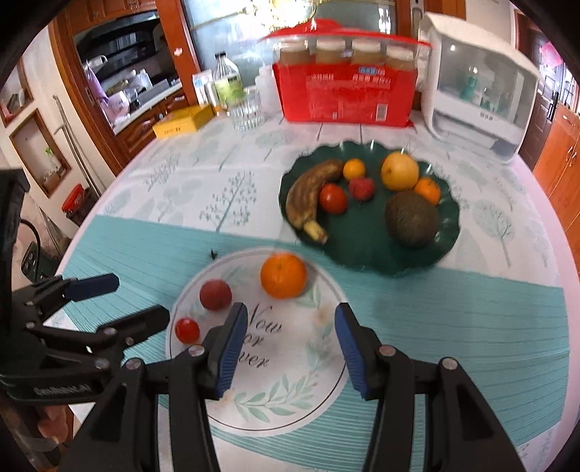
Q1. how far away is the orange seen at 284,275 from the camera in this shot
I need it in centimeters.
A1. Seen from the camera, the orange seen at 284,275 lies at a depth of 20.0 cm.

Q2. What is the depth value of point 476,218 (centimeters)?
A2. The distance from the camera to point 476,218 is 24.2 cm.

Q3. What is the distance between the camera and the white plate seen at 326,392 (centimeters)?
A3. Looking through the camera, the white plate seen at 326,392 is about 16.6 cm away.

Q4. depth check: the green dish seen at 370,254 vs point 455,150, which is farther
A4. Between the green dish seen at 370,254 and point 455,150, the object deeper in the scene is point 455,150.

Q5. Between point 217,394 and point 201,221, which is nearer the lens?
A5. Point 201,221 and point 217,394 differ in depth, and the closer of them is point 217,394.

